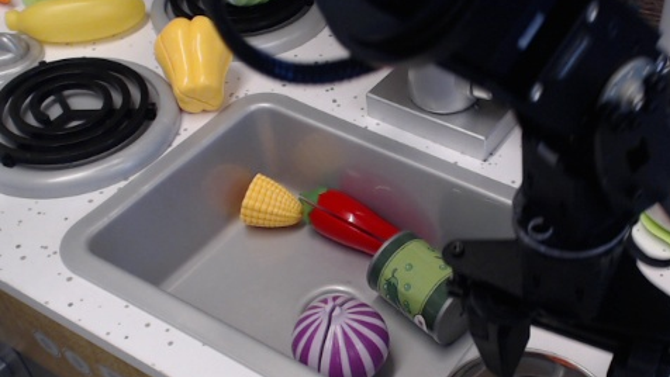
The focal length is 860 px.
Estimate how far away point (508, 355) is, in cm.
37.2
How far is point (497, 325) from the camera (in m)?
0.338
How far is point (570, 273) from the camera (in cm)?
29.5
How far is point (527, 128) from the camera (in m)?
0.264
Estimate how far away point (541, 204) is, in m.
0.280
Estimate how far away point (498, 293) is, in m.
0.341
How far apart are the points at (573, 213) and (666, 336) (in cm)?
7.0
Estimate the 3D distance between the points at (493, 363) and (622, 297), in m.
0.073
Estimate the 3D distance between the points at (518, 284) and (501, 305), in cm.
1.9
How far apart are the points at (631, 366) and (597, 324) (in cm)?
2.1
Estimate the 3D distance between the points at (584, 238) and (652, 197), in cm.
2.5
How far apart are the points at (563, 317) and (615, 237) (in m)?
0.048
